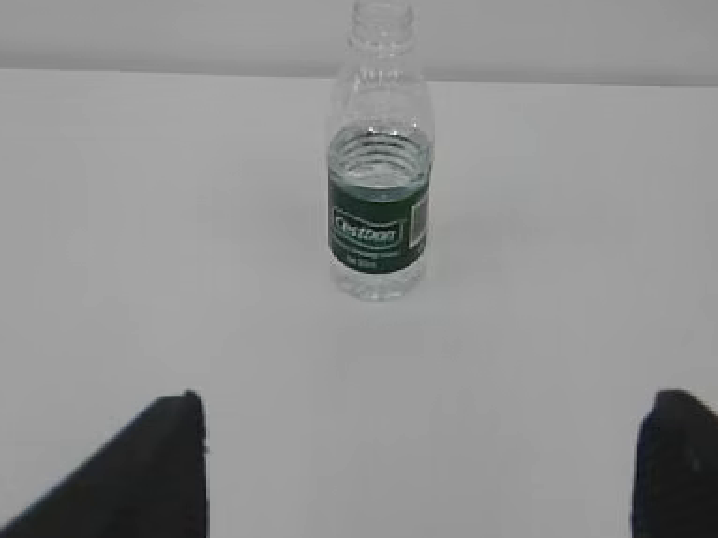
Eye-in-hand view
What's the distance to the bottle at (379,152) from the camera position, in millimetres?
In this image, the depth of the bottle at (379,152) is roughly 481 mm.
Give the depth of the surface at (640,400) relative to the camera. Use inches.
The estimated depth of the surface at (640,400) from the camera is 19.3 in.
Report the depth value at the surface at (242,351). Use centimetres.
The camera sees the surface at (242,351) at a depth of 51.7 cm.
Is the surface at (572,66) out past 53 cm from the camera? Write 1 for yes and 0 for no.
1
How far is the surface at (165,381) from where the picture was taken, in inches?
The distance from the camera to the surface at (165,381) is 19.7 in.
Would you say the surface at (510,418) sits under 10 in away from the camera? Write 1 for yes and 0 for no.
0
